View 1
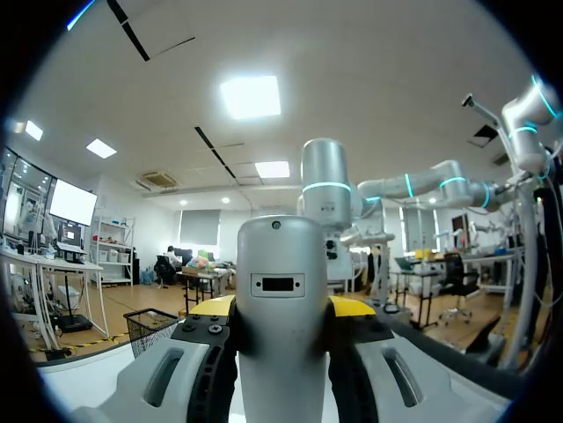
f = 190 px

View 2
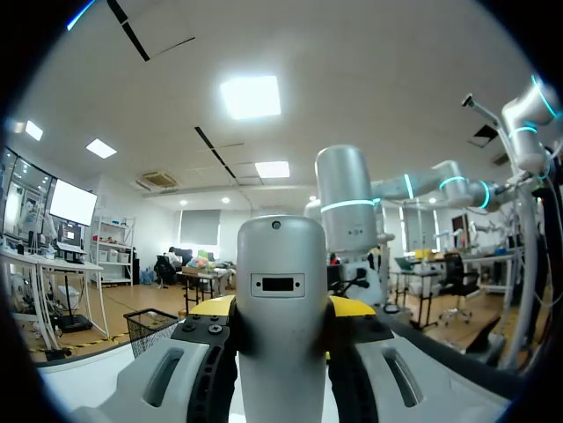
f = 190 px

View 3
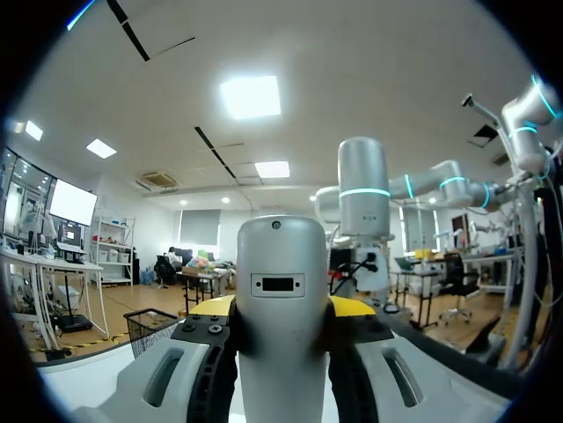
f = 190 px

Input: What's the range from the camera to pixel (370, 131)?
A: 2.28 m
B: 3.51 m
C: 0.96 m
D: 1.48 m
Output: A
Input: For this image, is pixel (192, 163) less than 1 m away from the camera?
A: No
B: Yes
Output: A
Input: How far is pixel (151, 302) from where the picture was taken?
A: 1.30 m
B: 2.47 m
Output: B
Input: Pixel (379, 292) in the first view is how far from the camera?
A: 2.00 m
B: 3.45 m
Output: A
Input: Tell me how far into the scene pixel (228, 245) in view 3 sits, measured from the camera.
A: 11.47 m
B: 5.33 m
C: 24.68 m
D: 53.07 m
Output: B
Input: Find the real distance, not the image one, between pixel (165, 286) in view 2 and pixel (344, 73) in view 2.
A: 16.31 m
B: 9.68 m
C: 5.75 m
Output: C
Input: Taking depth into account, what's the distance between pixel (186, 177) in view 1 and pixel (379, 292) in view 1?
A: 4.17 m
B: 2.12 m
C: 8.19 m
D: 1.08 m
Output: A
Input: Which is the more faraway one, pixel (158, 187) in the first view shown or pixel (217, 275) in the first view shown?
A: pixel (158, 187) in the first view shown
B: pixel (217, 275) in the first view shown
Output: A
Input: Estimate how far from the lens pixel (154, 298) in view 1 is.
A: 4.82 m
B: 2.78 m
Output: B
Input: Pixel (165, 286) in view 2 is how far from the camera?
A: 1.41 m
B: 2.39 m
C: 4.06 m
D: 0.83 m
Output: C
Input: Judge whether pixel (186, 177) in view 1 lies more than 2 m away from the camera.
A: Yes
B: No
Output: A
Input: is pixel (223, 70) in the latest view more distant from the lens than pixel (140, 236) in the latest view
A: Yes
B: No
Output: B
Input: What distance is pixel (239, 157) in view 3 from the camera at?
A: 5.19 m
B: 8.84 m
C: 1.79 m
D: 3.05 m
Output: D
